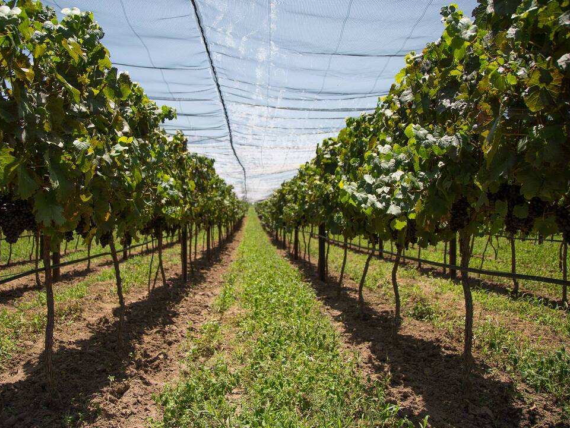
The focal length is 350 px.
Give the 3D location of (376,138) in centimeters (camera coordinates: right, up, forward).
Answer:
(123, 101, 477)

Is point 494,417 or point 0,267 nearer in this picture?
point 494,417

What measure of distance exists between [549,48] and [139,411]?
4.11 m

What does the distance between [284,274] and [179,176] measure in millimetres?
3615

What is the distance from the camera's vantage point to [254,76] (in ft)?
23.2

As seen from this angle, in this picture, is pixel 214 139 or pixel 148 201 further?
pixel 214 139

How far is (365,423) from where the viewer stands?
2.89 metres

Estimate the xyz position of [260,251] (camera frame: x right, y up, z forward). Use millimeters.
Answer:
(-984, -1524, 14208)

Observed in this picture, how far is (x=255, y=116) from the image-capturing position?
30.9 feet

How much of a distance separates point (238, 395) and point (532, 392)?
110 inches

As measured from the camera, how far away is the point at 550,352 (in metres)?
4.04

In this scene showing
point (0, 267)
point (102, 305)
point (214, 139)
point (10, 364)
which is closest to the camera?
point (10, 364)

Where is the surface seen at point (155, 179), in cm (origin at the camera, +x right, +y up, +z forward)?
(-193, 51, 519)

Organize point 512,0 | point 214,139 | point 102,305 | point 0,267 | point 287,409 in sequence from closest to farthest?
point 512,0 < point 287,409 < point 102,305 < point 0,267 < point 214,139

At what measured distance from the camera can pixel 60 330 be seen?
15.6ft

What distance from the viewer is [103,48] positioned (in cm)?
287

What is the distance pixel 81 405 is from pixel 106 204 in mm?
1831

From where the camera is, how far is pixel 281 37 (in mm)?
5562

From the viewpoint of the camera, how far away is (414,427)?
2.96m

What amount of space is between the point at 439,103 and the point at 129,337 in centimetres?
474

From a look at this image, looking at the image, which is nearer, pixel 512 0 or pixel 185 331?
pixel 512 0

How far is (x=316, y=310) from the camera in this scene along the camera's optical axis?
20.2 ft

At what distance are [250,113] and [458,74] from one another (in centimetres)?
707
